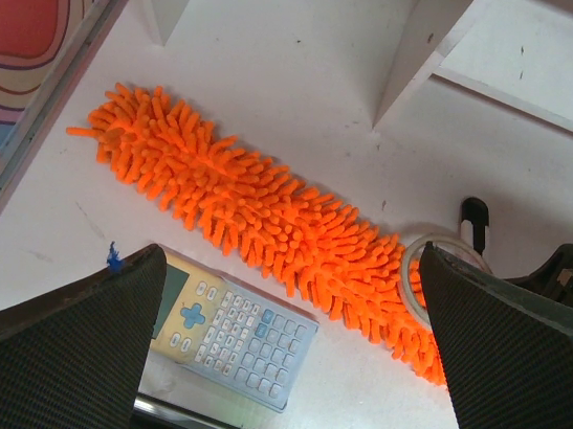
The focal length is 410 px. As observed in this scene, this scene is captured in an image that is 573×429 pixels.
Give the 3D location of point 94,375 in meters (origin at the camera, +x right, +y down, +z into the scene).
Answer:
(-0.045, 0.038, 0.099)

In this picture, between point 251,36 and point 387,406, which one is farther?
point 251,36

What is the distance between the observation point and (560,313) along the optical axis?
0.085 meters

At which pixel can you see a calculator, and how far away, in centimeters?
(234, 325), 35.3 centimeters

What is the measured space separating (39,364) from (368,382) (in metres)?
0.340

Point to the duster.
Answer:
(255, 205)

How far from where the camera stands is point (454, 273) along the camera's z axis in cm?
11.7

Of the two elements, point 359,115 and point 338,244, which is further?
point 359,115

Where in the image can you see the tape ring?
(414, 268)

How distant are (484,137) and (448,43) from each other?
19.4 cm

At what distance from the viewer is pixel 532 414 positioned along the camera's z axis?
0.258 ft

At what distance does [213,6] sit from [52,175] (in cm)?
24.2

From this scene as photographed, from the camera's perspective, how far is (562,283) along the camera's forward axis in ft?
0.829

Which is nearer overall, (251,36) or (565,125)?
(565,125)

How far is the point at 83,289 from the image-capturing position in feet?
0.333

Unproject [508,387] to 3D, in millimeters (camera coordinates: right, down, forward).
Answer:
(48, 37, 88)

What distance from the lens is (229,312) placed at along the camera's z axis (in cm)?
35.5

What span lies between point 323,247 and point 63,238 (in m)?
0.230

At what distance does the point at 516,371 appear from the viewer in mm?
84

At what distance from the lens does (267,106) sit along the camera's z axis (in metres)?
0.423
